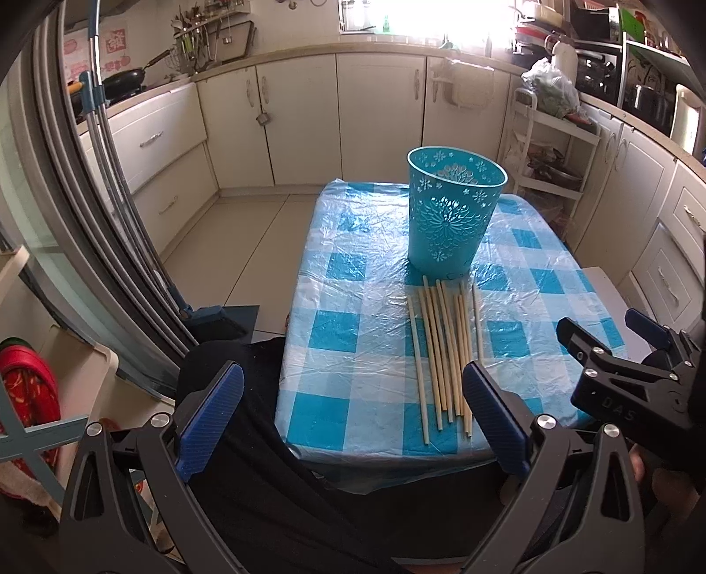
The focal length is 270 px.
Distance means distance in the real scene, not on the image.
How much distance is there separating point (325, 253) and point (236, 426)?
0.283m

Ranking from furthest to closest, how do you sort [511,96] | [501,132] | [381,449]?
[501,132] > [511,96] > [381,449]

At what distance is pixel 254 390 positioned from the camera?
0.798ft

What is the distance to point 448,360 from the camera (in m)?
0.286

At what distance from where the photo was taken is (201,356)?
0.854 feet

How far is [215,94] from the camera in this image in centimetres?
94.0

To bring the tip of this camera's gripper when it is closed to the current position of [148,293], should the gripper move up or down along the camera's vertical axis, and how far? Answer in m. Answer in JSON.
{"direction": "up", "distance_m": 0.025}

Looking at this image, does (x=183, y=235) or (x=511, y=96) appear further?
(x=183, y=235)

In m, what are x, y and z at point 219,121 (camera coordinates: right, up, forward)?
(-0.654, 0.825, 1.054)

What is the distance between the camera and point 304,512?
17.3 cm

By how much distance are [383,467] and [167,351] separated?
1.233ft

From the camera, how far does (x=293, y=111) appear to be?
3.341 ft

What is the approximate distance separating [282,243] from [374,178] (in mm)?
547

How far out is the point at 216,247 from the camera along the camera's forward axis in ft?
3.697

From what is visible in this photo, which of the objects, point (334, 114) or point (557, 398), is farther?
point (334, 114)

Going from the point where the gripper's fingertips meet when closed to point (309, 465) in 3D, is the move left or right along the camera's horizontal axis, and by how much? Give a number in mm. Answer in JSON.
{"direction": "left", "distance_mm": 40}

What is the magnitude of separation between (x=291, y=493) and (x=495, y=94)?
52.49 inches

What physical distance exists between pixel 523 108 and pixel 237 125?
1.270 metres

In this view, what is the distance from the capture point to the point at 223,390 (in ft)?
0.299

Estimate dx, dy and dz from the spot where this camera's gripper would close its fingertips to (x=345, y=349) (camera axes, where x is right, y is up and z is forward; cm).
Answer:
(-0.6, -3.6, 17.0)

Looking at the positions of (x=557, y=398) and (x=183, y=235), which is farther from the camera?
(x=183, y=235)

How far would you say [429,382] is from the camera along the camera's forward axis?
0.269 metres

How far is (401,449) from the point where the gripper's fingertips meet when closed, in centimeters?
15.5

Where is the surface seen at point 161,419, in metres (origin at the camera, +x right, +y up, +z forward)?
(-0.059, -0.041, 0.062)

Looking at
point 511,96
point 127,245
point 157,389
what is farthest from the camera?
point 511,96

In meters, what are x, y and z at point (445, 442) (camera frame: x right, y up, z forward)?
(0.091, -0.150, 0.220)

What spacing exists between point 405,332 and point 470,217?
0.157 meters
